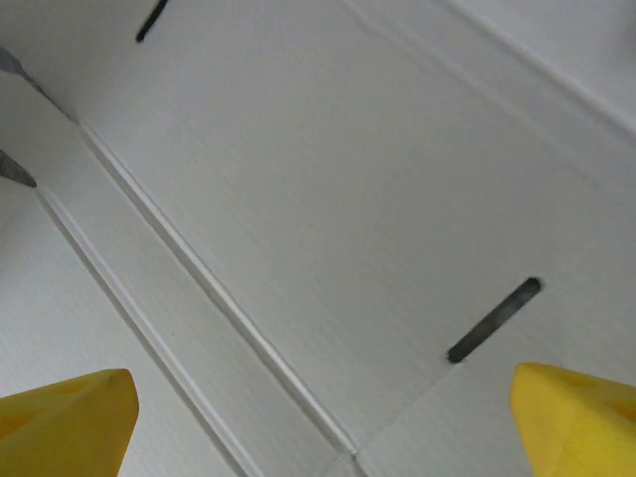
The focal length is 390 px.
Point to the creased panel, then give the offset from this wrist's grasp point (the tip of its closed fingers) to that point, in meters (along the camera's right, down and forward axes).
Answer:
(329, 199), offset (0.003, -0.051, 0.061)

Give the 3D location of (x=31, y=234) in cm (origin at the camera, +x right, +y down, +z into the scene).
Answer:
(-14.6, -0.3, 19.5)

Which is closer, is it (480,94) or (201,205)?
(480,94)

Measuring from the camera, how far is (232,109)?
0.170 metres

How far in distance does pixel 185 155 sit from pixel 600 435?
0.169 m

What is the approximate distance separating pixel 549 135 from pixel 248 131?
0.116m

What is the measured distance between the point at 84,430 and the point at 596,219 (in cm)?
15.5

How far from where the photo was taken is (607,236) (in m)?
0.127

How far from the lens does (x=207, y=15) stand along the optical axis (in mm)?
179

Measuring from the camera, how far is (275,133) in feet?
0.536

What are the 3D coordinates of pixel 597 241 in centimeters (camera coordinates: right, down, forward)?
(9.2, 0.1, 12.8)

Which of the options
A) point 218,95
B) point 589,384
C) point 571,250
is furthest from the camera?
point 218,95

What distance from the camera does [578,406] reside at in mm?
71

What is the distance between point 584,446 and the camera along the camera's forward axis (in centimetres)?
7.0

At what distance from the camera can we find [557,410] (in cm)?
7.7

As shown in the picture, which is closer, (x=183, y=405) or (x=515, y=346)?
(x=515, y=346)

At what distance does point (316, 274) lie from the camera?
0.153 m

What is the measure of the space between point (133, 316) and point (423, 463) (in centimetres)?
13.4
